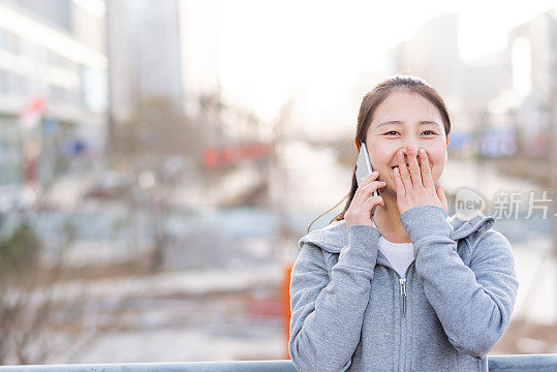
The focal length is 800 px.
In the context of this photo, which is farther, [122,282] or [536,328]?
[122,282]

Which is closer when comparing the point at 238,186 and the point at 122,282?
the point at 122,282

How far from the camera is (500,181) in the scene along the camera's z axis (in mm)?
20533

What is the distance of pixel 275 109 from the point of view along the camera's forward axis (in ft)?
112

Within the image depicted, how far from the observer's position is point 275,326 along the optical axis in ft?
54.4

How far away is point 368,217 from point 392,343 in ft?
0.90

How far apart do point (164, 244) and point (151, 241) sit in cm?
110

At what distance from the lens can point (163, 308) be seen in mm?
18290

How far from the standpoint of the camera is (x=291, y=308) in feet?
6.04

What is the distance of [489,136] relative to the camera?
25.6 meters

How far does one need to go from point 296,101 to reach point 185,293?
52.1 feet

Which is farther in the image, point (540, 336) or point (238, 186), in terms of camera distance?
point (238, 186)

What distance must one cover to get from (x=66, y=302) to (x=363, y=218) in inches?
450

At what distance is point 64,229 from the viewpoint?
11576 millimetres

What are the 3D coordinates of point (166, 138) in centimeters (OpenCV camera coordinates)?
(-585, -246, 4198)

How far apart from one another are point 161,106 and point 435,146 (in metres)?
48.4

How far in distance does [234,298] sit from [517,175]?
7763 millimetres

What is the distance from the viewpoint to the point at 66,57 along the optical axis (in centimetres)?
7524

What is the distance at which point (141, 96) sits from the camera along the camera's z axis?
184ft

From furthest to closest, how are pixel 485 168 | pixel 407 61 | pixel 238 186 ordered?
pixel 238 186 → pixel 485 168 → pixel 407 61

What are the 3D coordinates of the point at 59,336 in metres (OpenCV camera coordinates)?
(-3.46, 2.37, 12.55)

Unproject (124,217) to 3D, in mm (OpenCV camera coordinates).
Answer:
(-5011, 1026, 25998)

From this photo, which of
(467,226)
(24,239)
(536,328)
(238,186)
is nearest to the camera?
(467,226)
